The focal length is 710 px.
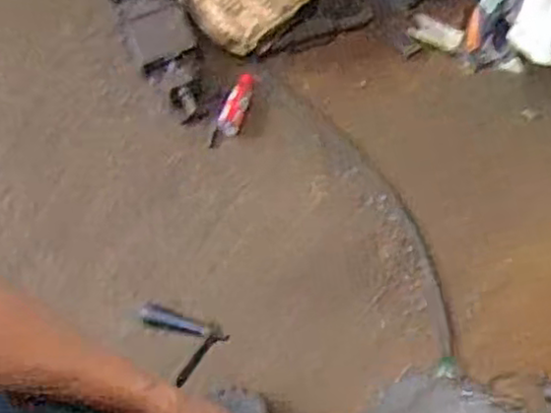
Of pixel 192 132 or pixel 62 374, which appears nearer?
pixel 62 374

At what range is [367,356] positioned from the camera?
1485 mm

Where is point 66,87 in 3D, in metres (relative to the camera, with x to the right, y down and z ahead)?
(-0.505, -0.293, 1.771)

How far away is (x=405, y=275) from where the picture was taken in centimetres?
153.4

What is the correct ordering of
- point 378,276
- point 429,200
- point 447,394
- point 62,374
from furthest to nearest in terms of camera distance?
point 429,200
point 378,276
point 447,394
point 62,374

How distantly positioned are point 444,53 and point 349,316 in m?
0.68

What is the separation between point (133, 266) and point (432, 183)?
72.7 centimetres

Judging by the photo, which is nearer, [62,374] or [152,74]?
[62,374]

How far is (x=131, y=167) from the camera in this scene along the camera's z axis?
169.1 centimetres

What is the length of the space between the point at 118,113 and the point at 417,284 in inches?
31.25

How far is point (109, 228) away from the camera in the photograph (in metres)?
1.69

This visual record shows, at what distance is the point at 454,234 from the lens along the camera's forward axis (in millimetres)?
1646

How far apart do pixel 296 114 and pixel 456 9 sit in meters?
0.51

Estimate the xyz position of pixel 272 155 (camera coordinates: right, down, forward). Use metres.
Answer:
(-0.005, -0.117, 1.610)

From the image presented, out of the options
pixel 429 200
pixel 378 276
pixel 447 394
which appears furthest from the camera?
pixel 429 200

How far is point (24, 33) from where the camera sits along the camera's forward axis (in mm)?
1838

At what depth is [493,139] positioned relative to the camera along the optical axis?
1.70 meters

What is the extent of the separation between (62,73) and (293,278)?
768 mm

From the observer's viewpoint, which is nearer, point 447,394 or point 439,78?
point 447,394

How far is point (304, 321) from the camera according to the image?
1.54 m

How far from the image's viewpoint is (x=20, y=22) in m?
1.85

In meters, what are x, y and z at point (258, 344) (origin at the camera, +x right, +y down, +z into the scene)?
(-0.032, 0.286, 1.529)

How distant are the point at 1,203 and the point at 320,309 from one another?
0.78 metres
